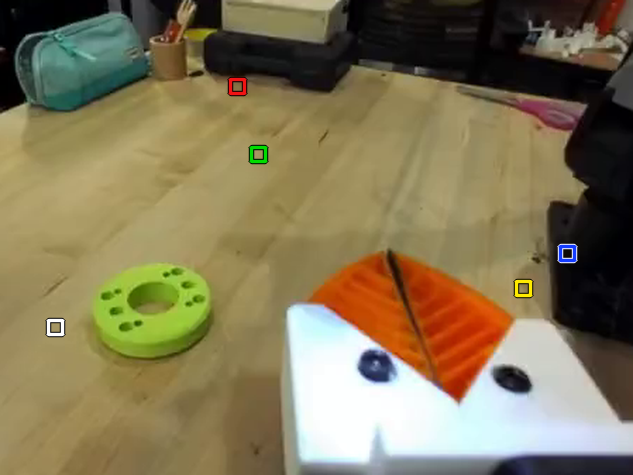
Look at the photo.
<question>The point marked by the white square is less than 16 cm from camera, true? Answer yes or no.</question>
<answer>No</answer>
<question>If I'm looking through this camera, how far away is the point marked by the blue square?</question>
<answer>Close to 49.6 cm.</answer>
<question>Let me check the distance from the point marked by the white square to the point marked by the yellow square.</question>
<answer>About 39.4 cm apart.</answer>
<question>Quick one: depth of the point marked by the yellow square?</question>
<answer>I'd estimate 47.5 cm.</answer>
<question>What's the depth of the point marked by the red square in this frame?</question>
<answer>84.0 cm.</answer>
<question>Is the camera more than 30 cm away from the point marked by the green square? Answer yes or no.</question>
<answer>Yes</answer>
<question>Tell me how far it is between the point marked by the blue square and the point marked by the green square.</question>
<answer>roughly 35.8 cm</answer>
